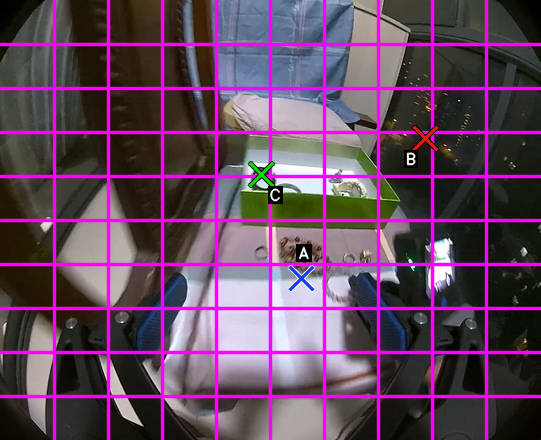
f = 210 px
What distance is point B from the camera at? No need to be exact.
~31 inches
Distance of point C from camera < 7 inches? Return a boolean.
false
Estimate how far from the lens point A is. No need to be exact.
~11 inches
